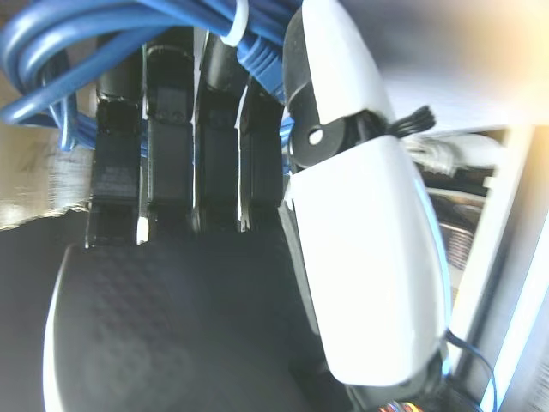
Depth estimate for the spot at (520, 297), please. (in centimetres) 31.5
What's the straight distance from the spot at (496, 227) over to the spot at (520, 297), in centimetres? 9.4
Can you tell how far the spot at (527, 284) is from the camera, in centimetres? 30.9
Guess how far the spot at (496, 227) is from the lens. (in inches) 14.0
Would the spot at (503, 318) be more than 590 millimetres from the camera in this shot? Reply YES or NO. NO
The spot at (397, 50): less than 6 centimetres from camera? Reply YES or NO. NO
